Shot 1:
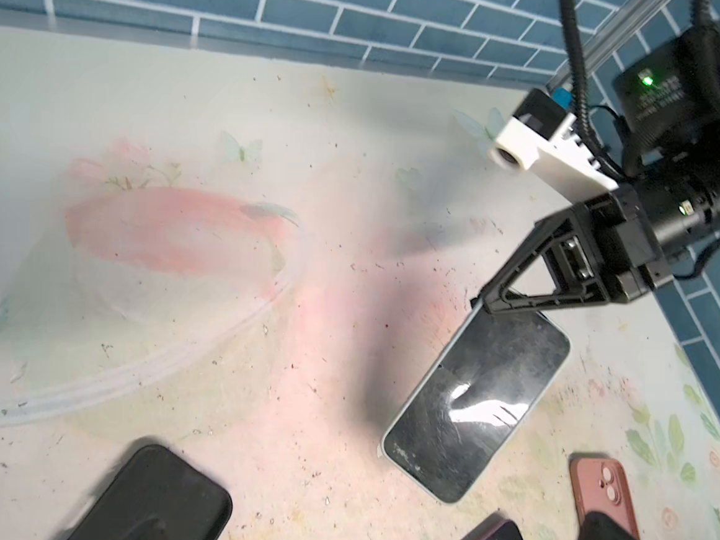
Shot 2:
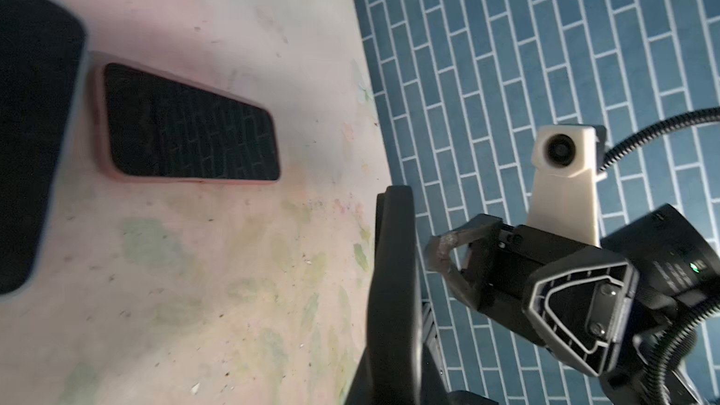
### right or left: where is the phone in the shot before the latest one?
right

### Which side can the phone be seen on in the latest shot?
left

